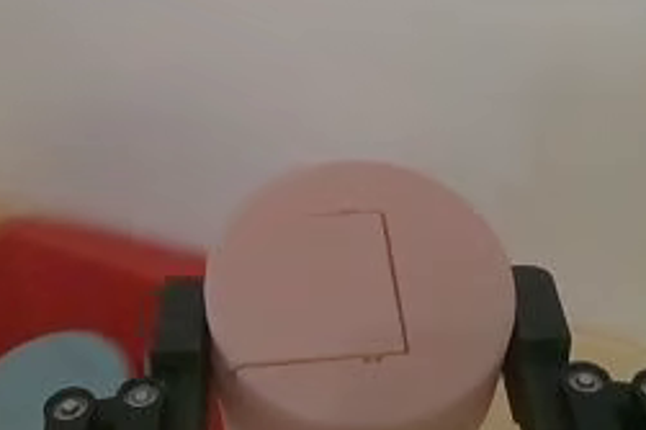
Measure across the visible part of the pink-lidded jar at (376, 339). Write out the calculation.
Real size ≈ 4.5 cm
Opposite edges: (215, 353), (510, 328)
Size in the image = √((510 − 215)² + (353 − 328)²) = 296 px
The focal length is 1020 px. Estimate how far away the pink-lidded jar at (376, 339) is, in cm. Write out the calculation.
Distance from the camera = focal length × real size / size in the image = 1020 × 4.5 / 296 = 15.5 cm
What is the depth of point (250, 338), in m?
0.16
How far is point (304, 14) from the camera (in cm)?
30.9
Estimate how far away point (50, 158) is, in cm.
40.6
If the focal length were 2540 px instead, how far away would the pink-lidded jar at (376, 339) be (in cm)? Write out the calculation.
Distance from the camera = focal length × real size / size in the image = 2540 × 4.5 / 296 = 38.6 cm
